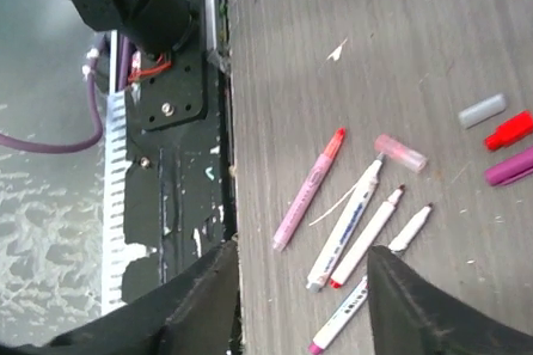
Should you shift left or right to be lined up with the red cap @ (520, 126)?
right

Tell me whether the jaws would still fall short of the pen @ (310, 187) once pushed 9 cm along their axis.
yes

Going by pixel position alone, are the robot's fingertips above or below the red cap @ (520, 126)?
below

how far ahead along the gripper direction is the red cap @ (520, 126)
0.151 m

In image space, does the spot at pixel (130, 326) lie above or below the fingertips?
below

